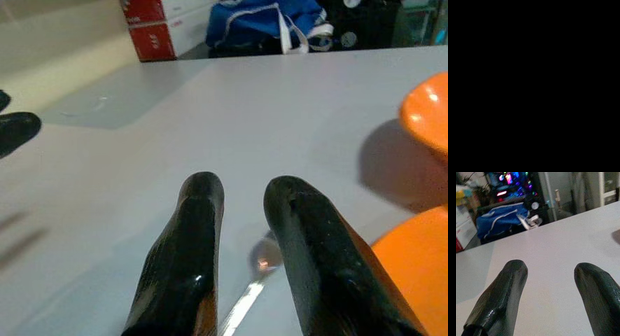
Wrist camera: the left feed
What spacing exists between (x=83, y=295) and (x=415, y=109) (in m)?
0.316

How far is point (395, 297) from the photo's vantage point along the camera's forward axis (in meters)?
0.057

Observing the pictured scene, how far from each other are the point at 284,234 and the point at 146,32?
2.841ft

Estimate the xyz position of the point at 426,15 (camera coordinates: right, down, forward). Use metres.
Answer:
(0.569, -0.423, 0.799)

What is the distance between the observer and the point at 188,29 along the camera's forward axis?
2.719 feet

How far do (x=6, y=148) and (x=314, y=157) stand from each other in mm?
263

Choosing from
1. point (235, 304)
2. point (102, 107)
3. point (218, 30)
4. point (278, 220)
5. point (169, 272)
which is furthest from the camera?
point (218, 30)

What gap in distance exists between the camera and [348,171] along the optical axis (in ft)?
0.883

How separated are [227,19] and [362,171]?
59.0 cm

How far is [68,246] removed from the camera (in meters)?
0.260

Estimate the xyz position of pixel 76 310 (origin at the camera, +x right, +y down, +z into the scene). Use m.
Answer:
(-0.108, 0.106, 0.205)

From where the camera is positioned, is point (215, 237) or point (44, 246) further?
point (44, 246)

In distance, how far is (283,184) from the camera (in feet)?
0.288

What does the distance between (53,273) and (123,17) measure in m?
0.791

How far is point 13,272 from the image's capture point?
0.248m

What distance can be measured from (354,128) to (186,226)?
30.9cm

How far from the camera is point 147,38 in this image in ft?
2.681

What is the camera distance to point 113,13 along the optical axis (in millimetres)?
799

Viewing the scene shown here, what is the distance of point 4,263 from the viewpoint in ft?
0.850

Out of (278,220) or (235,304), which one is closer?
(278,220)

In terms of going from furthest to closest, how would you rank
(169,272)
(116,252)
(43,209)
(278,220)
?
(43,209), (116,252), (278,220), (169,272)

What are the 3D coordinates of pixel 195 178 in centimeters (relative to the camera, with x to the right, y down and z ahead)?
(-0.9, 0.4, 9.0)

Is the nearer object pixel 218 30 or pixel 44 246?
pixel 44 246
